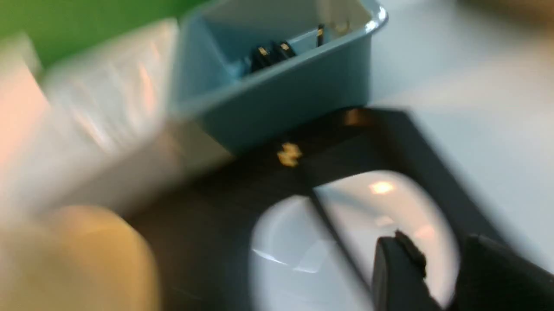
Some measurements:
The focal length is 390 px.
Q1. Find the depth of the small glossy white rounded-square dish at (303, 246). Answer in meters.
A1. 0.323 m

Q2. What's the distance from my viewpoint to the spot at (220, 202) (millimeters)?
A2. 421 mm

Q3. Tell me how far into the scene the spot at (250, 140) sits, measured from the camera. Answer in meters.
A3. 0.411 m

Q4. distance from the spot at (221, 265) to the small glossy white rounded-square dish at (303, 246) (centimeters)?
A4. 8.7 cm

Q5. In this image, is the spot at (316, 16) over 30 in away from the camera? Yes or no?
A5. No

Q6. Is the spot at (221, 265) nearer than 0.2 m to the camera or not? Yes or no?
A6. No

